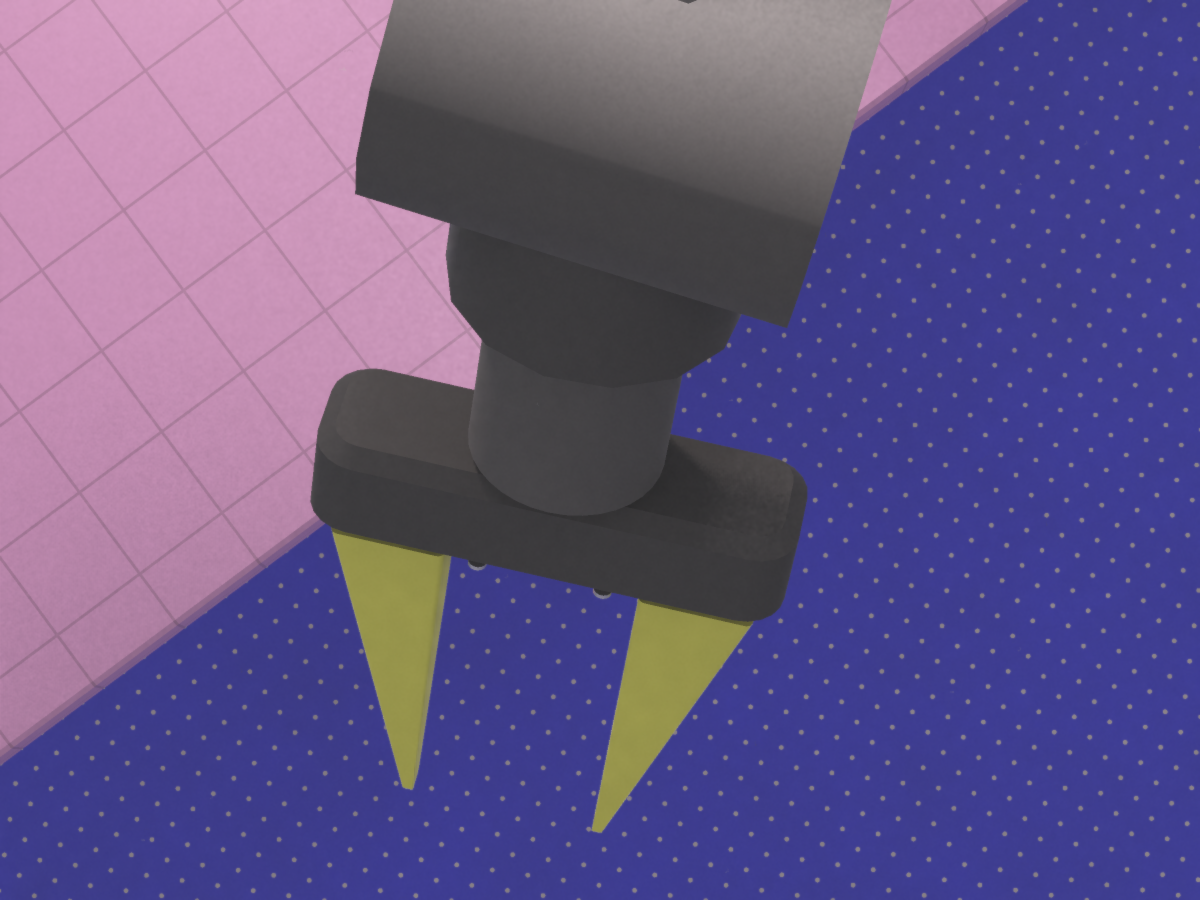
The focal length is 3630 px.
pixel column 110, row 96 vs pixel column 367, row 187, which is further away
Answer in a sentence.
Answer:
It would be pixel column 110, row 96.
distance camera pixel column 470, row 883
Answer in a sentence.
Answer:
I'd estimate 2.06 m.
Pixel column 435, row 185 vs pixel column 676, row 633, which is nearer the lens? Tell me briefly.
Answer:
Closer: pixel column 435, row 185
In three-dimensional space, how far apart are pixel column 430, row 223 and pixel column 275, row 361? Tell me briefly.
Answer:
Around 0.08 m.
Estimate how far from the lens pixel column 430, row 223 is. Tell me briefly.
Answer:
About 1.42 m from the camera.
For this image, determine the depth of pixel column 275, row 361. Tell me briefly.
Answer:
About 1.42 m.
